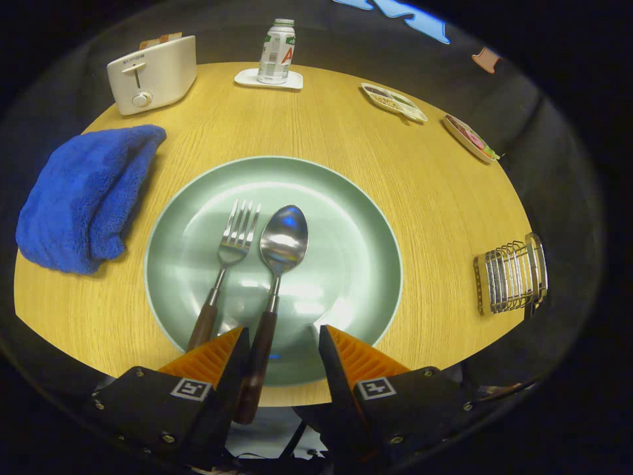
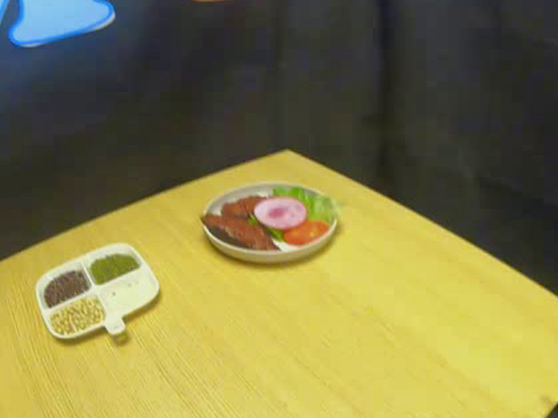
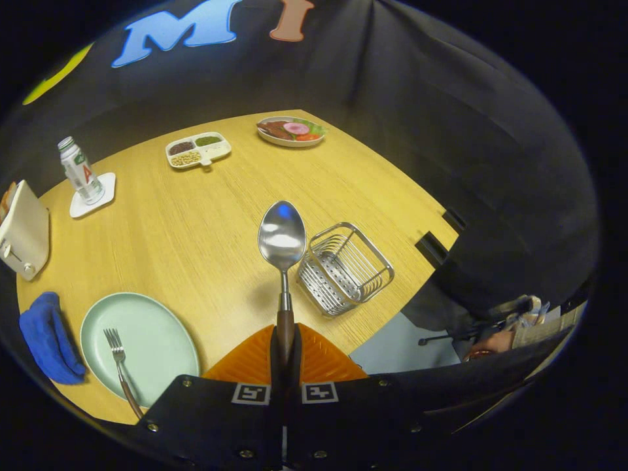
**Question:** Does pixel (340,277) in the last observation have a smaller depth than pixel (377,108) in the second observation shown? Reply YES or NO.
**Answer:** YES

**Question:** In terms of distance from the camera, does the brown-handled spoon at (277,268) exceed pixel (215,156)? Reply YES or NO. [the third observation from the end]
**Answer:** NO

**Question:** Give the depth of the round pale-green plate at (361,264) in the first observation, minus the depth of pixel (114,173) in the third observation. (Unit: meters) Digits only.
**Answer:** -0.173

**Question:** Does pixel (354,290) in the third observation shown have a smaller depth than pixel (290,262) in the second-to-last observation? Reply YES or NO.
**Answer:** YES

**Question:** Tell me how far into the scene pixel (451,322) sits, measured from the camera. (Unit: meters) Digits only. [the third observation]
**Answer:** 1.126

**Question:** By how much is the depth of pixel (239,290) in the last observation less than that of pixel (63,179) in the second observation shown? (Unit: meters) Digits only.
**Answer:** 0.391

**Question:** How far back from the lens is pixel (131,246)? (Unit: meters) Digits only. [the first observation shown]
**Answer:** 0.135

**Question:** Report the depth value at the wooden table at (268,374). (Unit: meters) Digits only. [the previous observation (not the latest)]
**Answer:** 0.404

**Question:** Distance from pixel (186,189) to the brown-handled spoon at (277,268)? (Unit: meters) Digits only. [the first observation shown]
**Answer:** 0.101

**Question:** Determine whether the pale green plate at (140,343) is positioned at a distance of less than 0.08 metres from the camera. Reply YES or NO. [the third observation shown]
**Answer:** NO

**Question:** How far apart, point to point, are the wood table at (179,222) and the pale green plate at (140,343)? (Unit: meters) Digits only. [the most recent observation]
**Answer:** 0.233

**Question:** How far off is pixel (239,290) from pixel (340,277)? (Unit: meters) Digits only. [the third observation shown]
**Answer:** 0.140

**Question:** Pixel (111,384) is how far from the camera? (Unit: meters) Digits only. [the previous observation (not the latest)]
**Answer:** 0.397

